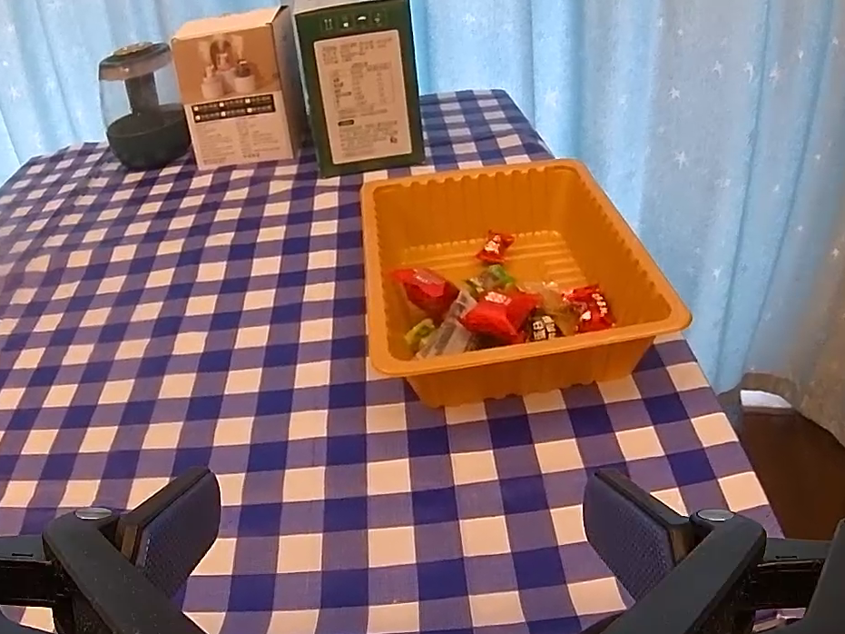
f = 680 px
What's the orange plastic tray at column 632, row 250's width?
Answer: 21.7 cm
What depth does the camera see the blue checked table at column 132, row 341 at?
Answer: 58.1 cm
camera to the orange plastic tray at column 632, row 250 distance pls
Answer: 50.4 cm
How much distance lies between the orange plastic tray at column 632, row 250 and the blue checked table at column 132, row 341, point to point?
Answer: 43.3 cm
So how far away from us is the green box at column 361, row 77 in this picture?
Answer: 72.7 cm
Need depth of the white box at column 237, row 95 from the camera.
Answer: 80.9 cm
